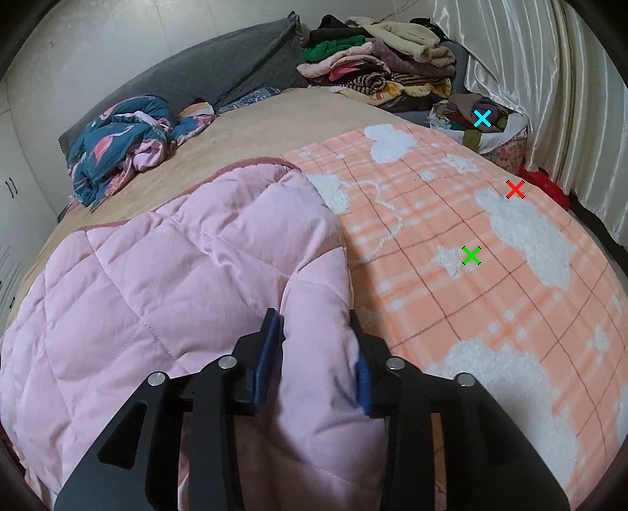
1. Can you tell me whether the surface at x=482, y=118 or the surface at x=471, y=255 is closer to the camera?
surface at x=471, y=255
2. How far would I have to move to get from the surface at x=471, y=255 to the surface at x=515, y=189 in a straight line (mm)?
155
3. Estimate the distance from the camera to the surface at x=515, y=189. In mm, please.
220
